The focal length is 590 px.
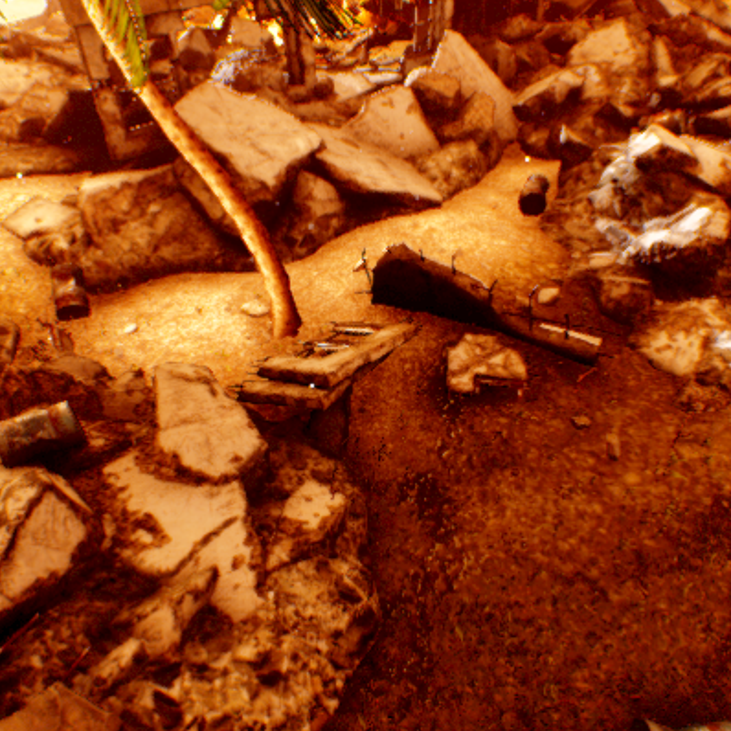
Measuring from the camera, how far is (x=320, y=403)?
7028 millimetres

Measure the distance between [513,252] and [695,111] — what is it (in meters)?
7.08

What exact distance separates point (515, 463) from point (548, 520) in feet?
2.92

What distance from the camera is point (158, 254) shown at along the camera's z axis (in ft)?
36.6

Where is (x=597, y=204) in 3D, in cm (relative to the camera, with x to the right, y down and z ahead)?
(449, -309, 1135)

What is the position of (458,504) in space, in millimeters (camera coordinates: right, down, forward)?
(1164, 1736, 7271)

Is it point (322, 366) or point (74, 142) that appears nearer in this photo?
point (322, 366)

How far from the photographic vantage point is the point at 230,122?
11.5 meters

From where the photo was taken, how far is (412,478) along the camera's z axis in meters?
7.64

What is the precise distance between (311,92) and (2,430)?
1100 centimetres

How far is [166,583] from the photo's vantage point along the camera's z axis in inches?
233

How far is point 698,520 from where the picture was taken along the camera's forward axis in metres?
6.75

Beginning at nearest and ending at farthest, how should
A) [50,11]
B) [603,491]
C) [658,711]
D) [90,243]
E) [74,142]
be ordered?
[658,711], [603,491], [90,243], [74,142], [50,11]

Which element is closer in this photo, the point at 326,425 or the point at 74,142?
the point at 326,425

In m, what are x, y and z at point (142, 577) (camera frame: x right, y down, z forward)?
(-2.29, 2.19, 6.03)

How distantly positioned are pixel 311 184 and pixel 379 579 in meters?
7.62

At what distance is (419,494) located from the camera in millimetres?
7468

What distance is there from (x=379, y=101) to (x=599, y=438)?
9.64m

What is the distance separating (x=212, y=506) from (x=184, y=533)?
39 centimetres

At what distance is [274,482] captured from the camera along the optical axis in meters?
7.06

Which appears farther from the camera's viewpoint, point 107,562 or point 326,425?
point 326,425

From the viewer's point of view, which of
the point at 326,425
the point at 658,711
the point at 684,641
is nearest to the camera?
the point at 658,711

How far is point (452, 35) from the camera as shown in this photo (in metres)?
15.6
